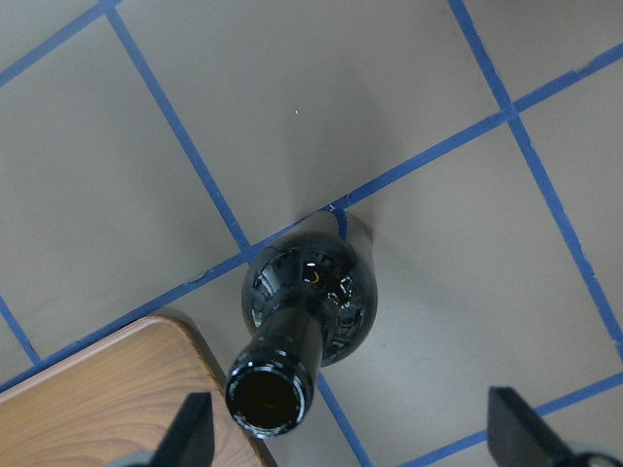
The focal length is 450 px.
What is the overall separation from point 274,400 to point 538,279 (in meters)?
0.294

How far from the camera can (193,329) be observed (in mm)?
410

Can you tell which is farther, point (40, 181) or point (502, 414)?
point (40, 181)

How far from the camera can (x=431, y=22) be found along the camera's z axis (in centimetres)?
34.6

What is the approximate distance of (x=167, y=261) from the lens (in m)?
0.402

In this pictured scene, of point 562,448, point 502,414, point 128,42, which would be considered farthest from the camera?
point 128,42

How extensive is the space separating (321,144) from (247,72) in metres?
0.084

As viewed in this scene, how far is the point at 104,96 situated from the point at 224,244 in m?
0.162

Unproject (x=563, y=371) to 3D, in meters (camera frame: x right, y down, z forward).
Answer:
(0.208, 0.119, 0.378)

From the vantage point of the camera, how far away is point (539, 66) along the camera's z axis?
0.342m

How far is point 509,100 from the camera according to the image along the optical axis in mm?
349

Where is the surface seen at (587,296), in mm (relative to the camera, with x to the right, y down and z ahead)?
(221, 53, 366)

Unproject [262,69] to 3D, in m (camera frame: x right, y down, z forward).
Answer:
(-0.045, -0.131, 0.366)

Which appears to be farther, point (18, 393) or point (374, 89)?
point (18, 393)

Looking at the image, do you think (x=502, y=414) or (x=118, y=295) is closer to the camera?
(x=502, y=414)

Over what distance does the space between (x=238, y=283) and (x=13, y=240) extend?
0.713 feet

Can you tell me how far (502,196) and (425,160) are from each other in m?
0.068

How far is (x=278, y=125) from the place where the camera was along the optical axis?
0.371 metres

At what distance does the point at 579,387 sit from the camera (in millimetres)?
379

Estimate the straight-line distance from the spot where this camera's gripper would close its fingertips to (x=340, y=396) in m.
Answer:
0.261

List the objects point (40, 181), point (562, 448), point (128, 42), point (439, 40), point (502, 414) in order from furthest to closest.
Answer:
point (40, 181)
point (128, 42)
point (439, 40)
point (502, 414)
point (562, 448)

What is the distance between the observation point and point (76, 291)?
16.43 inches

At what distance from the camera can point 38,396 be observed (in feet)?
1.439

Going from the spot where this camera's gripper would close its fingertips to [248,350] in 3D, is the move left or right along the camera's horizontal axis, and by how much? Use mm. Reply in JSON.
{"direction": "left", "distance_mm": 35}

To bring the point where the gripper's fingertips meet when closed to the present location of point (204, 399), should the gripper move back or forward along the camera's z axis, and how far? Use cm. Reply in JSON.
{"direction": "back", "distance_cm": 1.9}

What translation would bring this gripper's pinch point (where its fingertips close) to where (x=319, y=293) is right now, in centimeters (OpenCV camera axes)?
(-1.0, -3.1, 5.3)

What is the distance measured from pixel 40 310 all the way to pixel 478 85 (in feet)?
1.437
